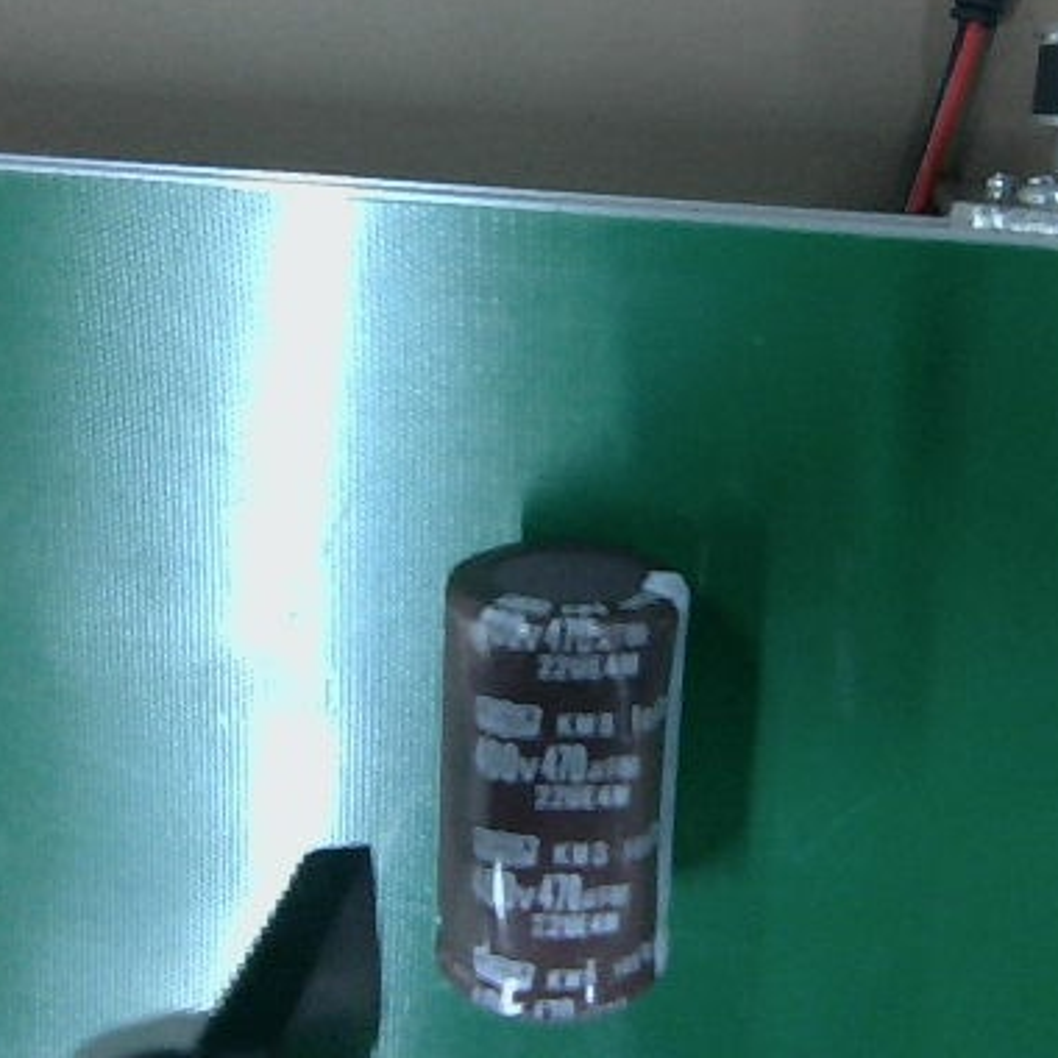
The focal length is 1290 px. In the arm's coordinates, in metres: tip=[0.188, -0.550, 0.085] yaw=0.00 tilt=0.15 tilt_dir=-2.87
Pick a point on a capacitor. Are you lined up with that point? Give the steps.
Capacitor: at (563, 775)
Spot straight below the gripper: (768, 798)
Error right in the image: about -0.023 m
Error up in the image: about 0.014 m
Image right, in the arm's axes = (cos(yaw), sin(yaw)) = (cos(0.00), sin(0.00)) = (1.000, 0.000)
Image up, in the arm's axes = (-sin(yaw), cos(yaw)) = (0.000, 1.000)
Move = error right * image right + error up * image up = -0.023 * (1.000, 0.000) + 0.014 * (0.000, 1.000) = (-0.023, 0.014) m
Goal = tip + move = (0.188, -0.550) + (-0.023, 0.014) = (0.165, -0.536) m
Distance to move = sqrt((-0.023)^2 + 0.014^2) = 0.027 m
Lined up (within 0.02 m)? 0.027 >= 0.02, so no
